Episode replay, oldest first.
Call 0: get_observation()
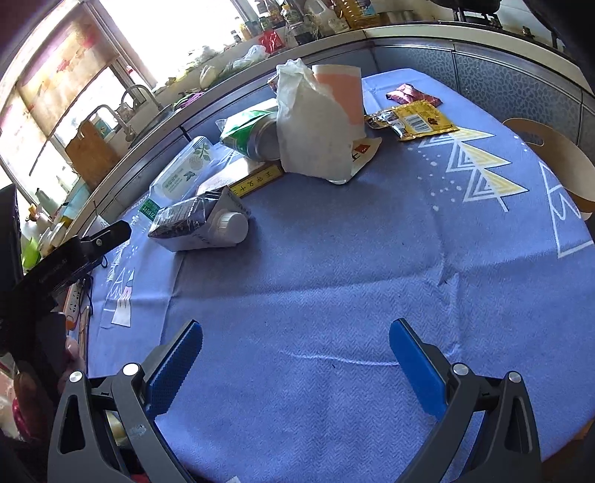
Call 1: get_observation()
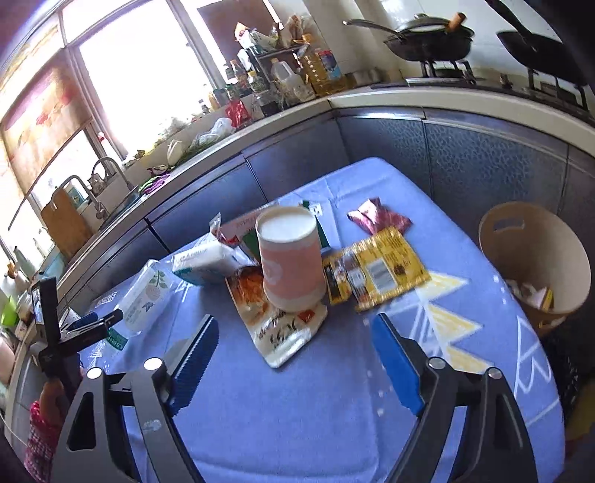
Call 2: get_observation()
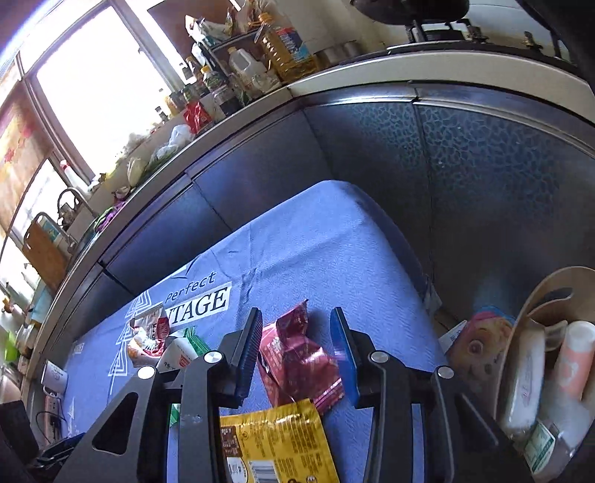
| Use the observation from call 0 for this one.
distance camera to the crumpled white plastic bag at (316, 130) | 17.5 cm |
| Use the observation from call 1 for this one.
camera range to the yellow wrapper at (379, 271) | 22.0 cm |
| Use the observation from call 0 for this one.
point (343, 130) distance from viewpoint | 17.5 cm |
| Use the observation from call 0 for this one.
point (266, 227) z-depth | 21.6 cm |
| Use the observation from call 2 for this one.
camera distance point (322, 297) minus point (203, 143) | -33.9 cm |
